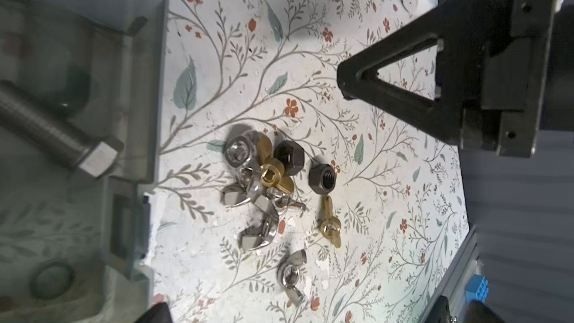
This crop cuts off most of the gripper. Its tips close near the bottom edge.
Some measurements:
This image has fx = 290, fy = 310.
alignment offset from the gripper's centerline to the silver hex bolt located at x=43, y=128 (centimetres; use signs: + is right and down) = [-11.6, -3.9]
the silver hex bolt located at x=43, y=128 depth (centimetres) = 12.6
